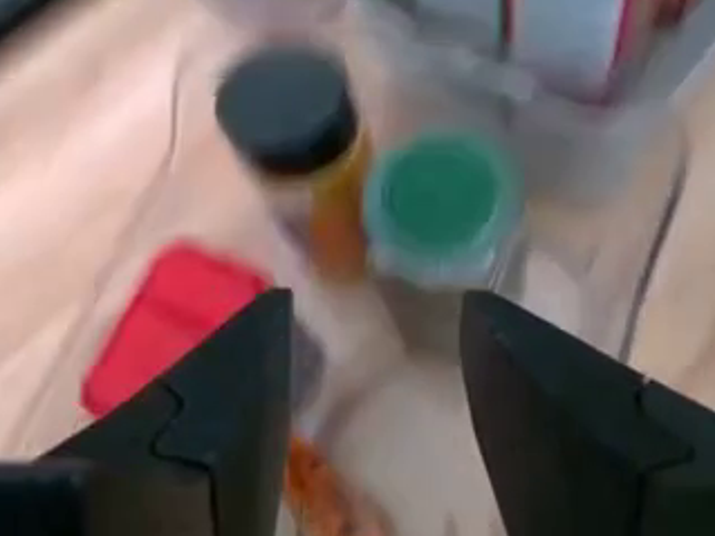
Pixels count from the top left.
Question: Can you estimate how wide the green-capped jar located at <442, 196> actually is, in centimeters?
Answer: 4.6 centimeters

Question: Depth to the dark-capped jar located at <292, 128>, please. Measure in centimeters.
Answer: 23.0 centimeters

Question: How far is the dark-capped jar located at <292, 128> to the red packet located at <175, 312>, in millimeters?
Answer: 72 millimeters

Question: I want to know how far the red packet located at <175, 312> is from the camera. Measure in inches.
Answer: 9.5 inches

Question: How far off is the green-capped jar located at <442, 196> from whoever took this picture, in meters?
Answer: 0.213 meters

